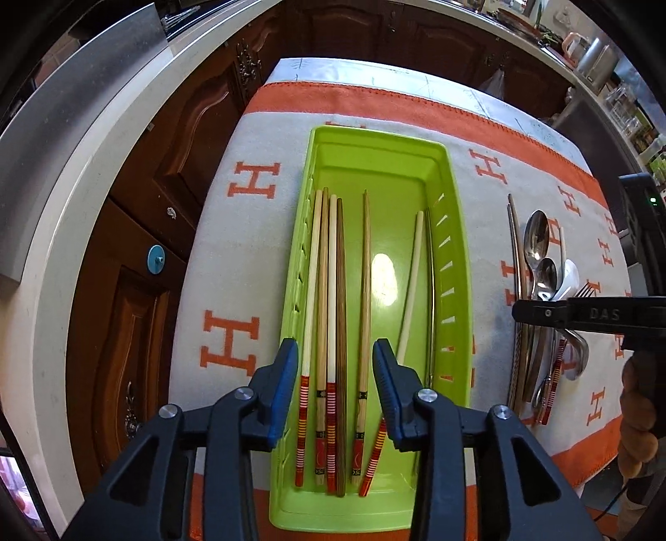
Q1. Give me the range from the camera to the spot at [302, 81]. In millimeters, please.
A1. It's about 266 mm away.

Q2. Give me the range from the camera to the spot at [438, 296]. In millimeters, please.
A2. It's about 186 mm away.

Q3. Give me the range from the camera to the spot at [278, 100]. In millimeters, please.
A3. It's about 255 mm away.

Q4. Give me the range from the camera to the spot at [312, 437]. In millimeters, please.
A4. It's about 159 mm away.

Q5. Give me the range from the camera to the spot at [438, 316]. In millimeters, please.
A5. It's about 181 mm away.

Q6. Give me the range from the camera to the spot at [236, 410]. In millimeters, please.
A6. It's about 68 mm away.

